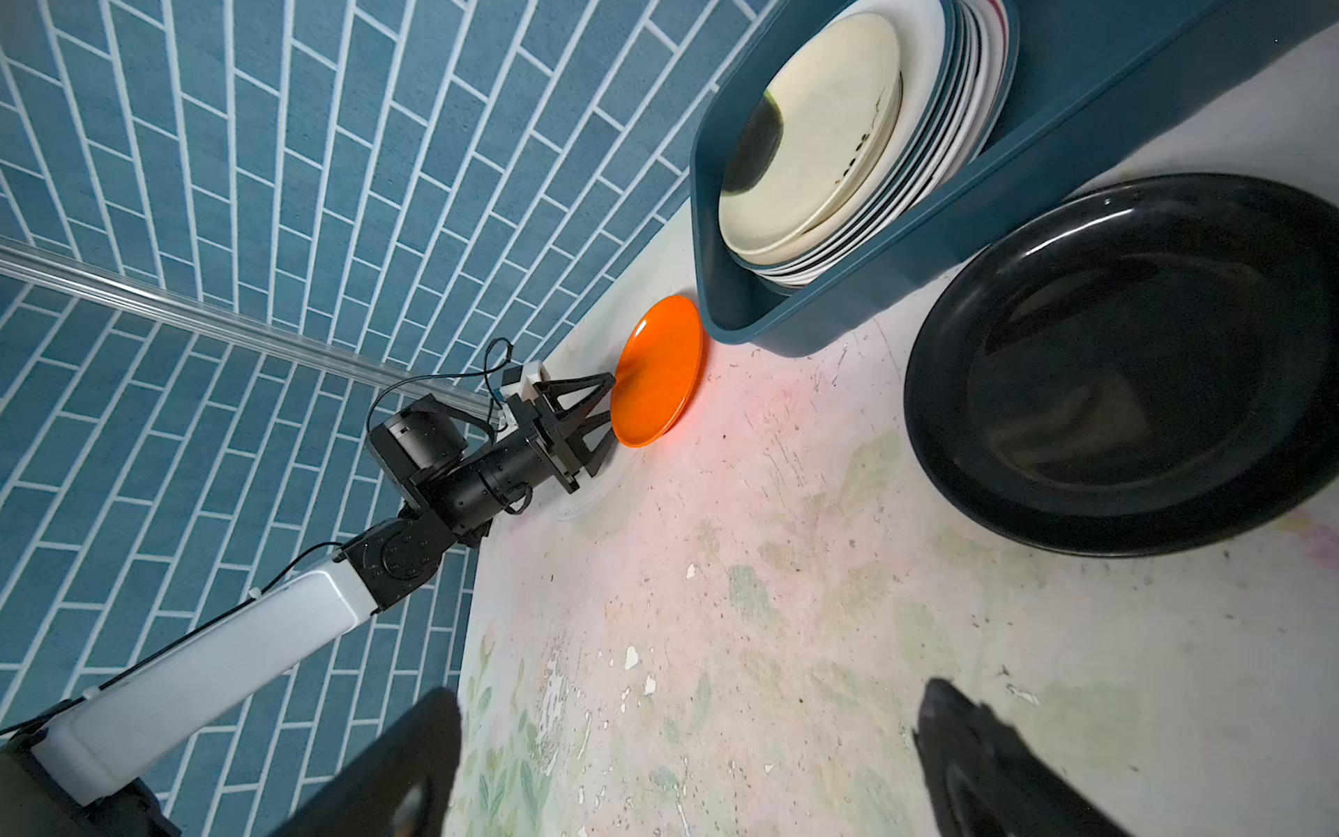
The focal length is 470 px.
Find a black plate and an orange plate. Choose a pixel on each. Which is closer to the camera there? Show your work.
Black plate: pixel (1123, 396), depth: about 19.5 cm
Orange plate: pixel (657, 373), depth: about 49.0 cm
Depths: 19.5 < 49.0
Answer: black plate
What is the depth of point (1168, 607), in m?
0.174
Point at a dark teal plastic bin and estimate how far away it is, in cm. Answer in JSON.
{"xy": [1123, 68], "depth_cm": 16.7}
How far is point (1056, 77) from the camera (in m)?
0.251
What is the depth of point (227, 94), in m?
0.469
